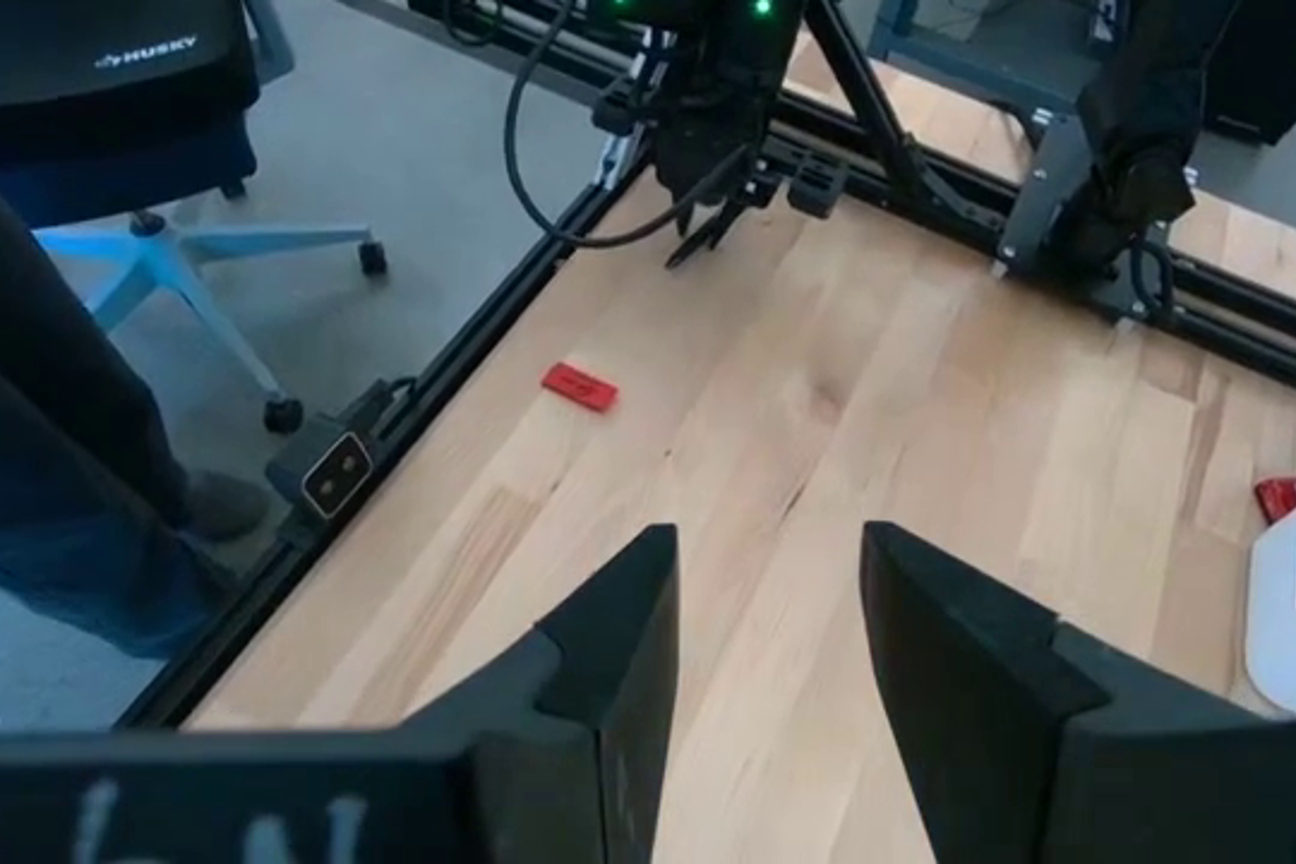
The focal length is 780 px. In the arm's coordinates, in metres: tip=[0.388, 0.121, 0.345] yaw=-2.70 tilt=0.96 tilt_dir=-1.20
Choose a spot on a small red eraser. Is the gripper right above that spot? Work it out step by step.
Small red eraser: pixel (591, 392)
Spot straight below the gripper: (663, 845)
Offset right in the picture ≈ -0.060 m
Offset up in the picture ≈ 0.274 m
Picture right, in the arm's axes = (cos(yaw), sin(yaw)) = (cos(-2.70), sin(-2.70)) = (-0.904, -0.427)
Picture up, in the arm's axes = (-sin(yaw), cos(yaw)) = (0.427, -0.904)
Move = offset right × picture right + offset up × picture up = -0.060 × (-0.904, -0.427) + 0.274 × (0.427, -0.904) = (0.171, -0.222) m
Goal = tip + move = (0.388, 0.121) + (0.171, -0.222) = (0.559, -0.101) m
Length of the move = √(0.171² + (-0.222)²) = 0.280 m
Lined up (within 0.02 m)? 0.280 ≥ 0.02, so no
